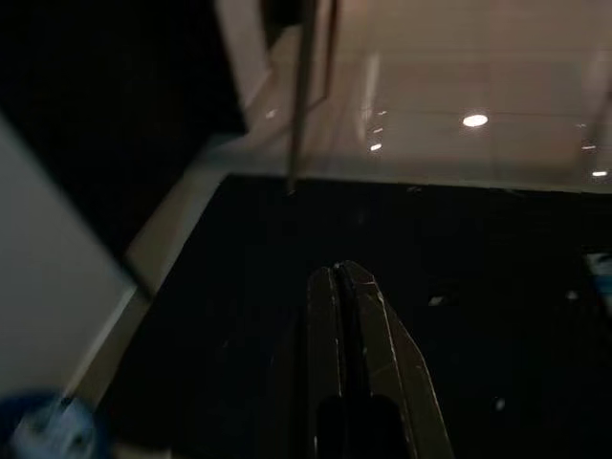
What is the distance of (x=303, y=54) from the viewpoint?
974 millimetres

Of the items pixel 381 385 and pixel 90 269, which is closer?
pixel 381 385

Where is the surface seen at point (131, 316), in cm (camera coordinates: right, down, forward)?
(-43.0, 21.8, 95.4)

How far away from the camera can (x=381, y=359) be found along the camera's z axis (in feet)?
0.231

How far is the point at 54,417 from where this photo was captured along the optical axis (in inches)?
23.06

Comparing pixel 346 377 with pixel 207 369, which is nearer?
pixel 346 377

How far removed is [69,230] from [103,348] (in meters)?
0.285

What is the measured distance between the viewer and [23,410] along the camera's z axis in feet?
1.975

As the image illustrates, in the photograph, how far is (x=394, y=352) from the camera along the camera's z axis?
74mm

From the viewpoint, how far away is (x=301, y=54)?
3.198 ft

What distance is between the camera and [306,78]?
1.015m

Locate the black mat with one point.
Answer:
(449, 249)

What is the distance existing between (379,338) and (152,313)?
1034 millimetres

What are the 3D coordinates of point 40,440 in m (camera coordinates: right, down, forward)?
(-0.389, 0.310, 0.572)

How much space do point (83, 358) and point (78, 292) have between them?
14.9 cm

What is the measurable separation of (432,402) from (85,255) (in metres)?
0.899

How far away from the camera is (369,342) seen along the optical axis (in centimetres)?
7.3
